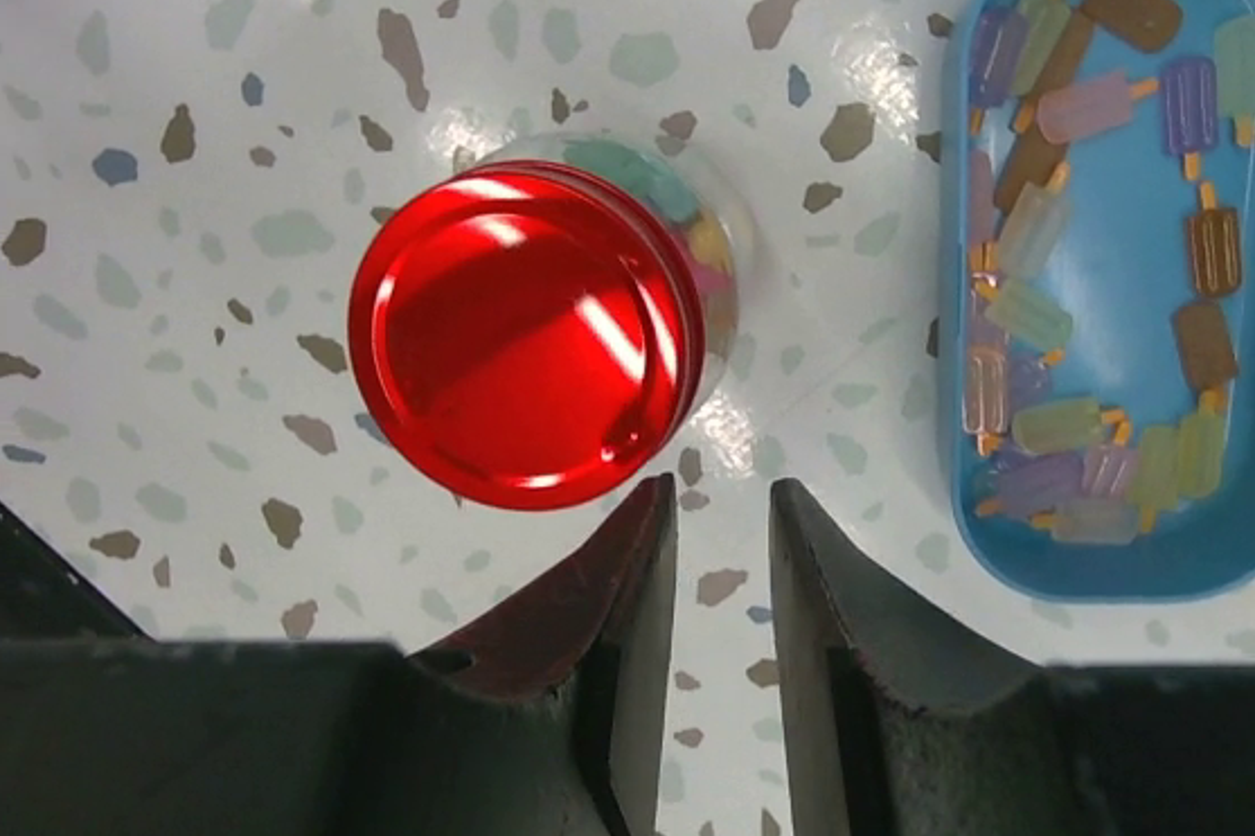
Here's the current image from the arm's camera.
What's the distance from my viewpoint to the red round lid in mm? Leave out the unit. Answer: 153
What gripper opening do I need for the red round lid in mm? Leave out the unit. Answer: 61
